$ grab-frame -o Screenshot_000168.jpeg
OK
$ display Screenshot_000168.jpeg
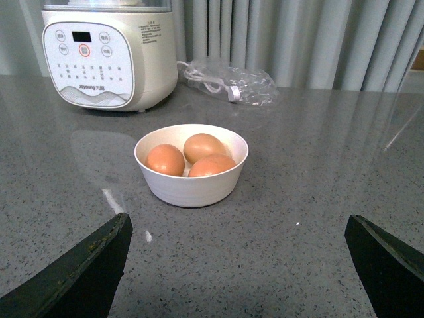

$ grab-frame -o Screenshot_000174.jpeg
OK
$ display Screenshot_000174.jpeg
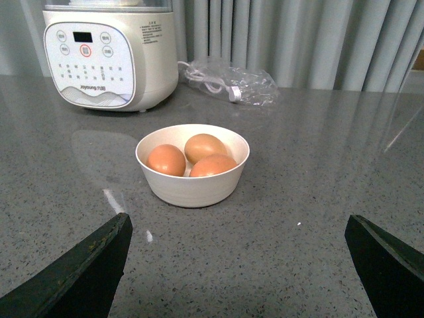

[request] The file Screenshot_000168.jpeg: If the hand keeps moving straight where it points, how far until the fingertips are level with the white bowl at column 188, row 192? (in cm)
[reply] 12.3
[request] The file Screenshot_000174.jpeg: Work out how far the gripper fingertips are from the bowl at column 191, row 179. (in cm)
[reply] 13.6
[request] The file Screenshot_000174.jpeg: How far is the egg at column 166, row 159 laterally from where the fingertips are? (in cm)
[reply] left 5.6
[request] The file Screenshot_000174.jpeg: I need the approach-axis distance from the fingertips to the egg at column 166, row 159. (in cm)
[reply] 16.3
